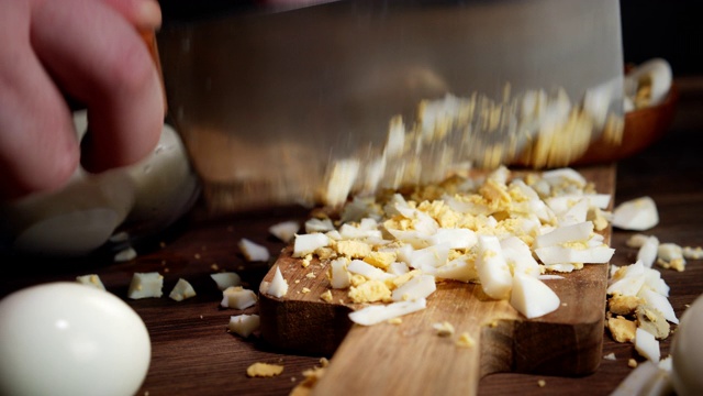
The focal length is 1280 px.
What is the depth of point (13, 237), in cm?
55.2
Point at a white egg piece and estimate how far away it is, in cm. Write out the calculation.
Position in the image: (493, 268)
Opposite edges: (484, 235), (501, 298)
Span in the image = √((501 − 484)² + (298 − 235)²) = 65 px
Physical span ≈ 2.4 cm
Distance = focal length × physical span / span in the image = 1280 × 2.4 / 65 = 47.3 cm
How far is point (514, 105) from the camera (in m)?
0.522
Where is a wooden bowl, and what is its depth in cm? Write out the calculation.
Position in the image: (635, 132)
Opposite edges: (572, 164), (678, 99)
Span in the image = √((678 − 572)² + (164 − 99)²) = 124 px
Physical span ≈ 6.4 cm
Distance = focal length × physical span / span in the image = 1280 × 6.4 / 124 = 66.1 cm
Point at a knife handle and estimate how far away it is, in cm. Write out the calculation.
Position in the image: (156, 58)
Opposite edges: (146, 29), (165, 116)
Span in the image = √((165 − 146)² + (116 − 29)²) = 89 px
Physical span ≈ 3.4 cm
Distance = focal length × physical span / span in the image = 1280 × 3.4 / 89 = 48.9 cm
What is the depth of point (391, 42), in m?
0.508
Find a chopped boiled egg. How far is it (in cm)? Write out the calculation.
Position in the image: (386, 311)
Opposite edges: (349, 318), (426, 303)
Span in the image = √((426 − 349)² + (318 − 303)²) = 78 px
Physical span ≈ 2.8 cm
Distance = focal length × physical span / span in the image = 1280 × 2.8 / 78 = 45.9 cm
